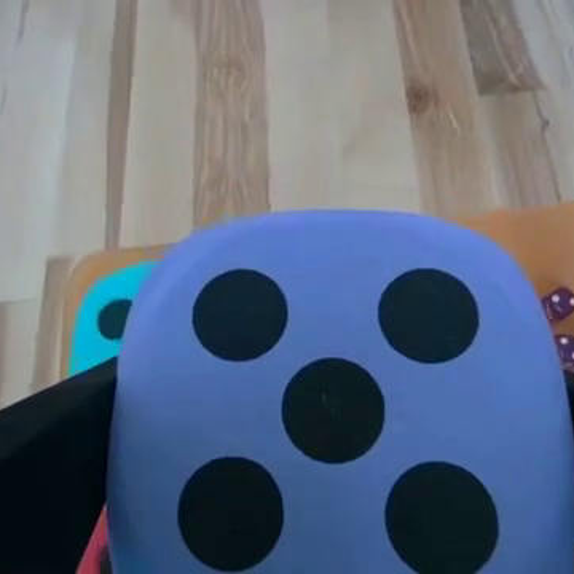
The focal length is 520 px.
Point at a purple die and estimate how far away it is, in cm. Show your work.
Location: (340, 440)
Opposite edges: (117, 392), (565, 392)
Apparent size = 565 − 117 = 448 px
Physical size ≈ 7.3 cm
Distance = focal length × physical size / apparent size = 520 × 7.3 / 448 = 8.5 cm
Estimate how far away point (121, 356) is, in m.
0.09
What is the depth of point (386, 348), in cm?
8.3
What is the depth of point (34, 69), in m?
0.36
